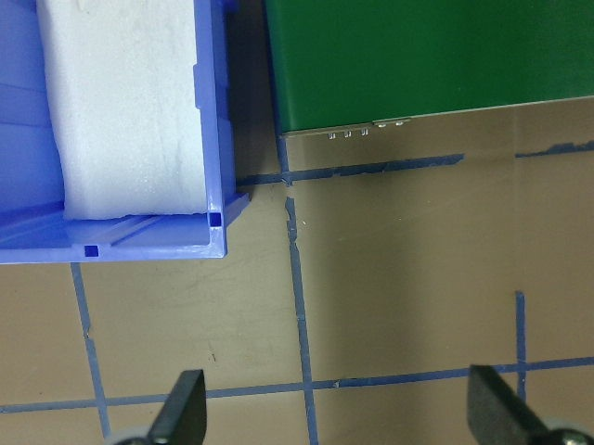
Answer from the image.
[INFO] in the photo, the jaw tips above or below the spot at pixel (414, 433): Above.
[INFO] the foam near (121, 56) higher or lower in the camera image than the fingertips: Higher.
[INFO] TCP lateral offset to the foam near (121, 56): Left: 7.0 inches.
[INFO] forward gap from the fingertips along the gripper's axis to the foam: 9.9 inches.
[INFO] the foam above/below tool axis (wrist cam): Up: 7.2 inches.
